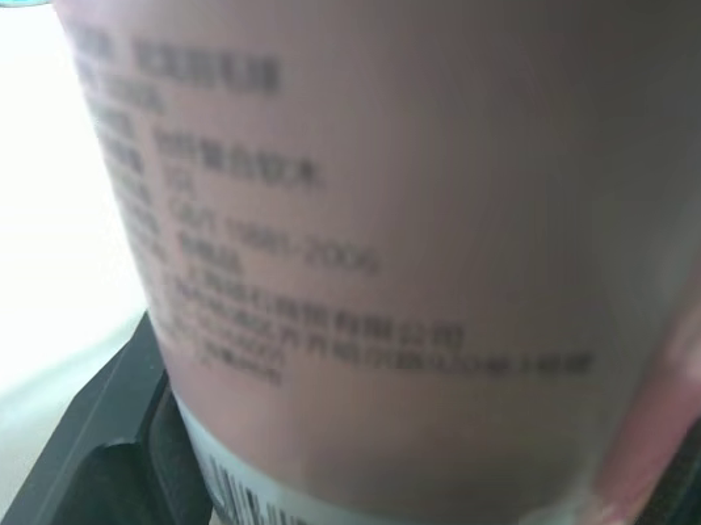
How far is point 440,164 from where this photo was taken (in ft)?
0.126

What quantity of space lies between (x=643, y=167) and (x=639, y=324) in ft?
0.051

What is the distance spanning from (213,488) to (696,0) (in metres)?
0.067

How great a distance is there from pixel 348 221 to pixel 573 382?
27 millimetres

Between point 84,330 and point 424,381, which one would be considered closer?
point 424,381

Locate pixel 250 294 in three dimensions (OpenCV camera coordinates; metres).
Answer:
(-0.009, 0.003, 0.048)

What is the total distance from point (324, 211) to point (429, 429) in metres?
0.025

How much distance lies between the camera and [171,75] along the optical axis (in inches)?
1.61

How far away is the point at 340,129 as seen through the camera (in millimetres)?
39

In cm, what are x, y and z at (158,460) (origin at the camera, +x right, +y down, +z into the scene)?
(-2.2, 2.3, 5.9)

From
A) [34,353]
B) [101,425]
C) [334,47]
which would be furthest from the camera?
[34,353]

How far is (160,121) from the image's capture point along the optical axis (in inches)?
1.71

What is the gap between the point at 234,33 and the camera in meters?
0.037

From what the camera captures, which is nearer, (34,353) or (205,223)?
(205,223)

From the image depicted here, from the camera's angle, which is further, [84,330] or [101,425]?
[84,330]

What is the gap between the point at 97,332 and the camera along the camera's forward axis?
141 mm

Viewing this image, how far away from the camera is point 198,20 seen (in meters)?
0.038

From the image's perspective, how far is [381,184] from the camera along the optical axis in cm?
4.0

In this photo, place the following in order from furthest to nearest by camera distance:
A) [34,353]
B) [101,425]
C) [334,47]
1. [34,353]
2. [101,425]
3. [334,47]

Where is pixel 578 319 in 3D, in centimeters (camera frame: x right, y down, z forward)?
(2.0, 0.5, 4.5)

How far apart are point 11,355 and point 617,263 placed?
14.5cm

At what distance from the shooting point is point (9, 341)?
13.7 cm
